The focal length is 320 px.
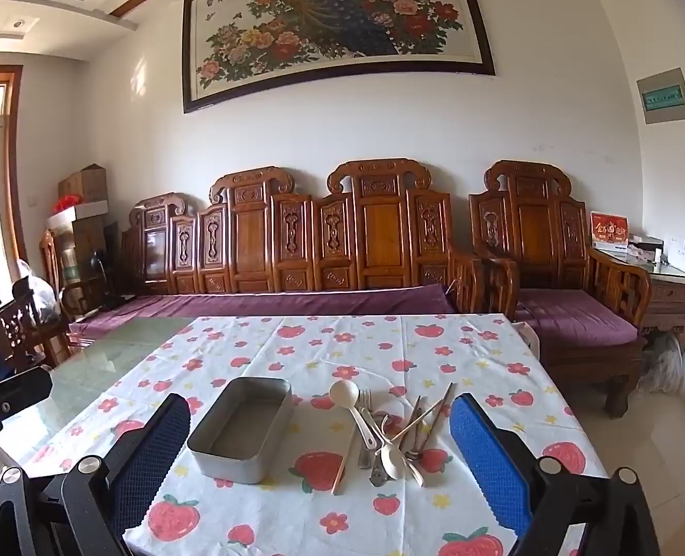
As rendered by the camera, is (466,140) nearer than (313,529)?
No

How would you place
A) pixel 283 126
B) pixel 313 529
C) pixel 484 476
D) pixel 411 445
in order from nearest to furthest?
pixel 484 476 → pixel 313 529 → pixel 411 445 → pixel 283 126

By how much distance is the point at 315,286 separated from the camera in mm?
1633

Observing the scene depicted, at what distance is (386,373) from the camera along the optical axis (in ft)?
2.117

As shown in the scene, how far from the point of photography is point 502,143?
143.5 cm

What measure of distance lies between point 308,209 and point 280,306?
54.3 cm

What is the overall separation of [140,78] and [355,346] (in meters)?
2.330

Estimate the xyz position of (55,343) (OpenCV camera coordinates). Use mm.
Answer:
(-1859, 370, 1417)

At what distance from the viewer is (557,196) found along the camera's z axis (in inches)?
54.09

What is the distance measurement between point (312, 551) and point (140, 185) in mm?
2265

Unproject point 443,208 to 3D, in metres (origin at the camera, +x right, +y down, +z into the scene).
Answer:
(0.503, -0.351, 1.509)

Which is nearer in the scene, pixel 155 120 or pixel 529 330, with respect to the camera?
pixel 529 330

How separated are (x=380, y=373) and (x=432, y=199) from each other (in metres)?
1.109

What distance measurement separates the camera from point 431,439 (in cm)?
44.4

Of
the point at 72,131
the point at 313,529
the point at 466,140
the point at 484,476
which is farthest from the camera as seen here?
the point at 72,131

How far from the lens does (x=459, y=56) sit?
1.323m

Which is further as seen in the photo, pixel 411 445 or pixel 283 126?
pixel 283 126

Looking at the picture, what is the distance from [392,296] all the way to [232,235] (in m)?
0.940

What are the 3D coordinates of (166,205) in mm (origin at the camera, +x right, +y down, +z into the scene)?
(-1103, -485, 1777)

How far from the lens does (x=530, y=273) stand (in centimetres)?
142.8

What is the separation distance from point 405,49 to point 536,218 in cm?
110.9

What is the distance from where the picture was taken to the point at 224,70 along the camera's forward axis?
60.19 inches

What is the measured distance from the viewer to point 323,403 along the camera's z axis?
21.99 inches
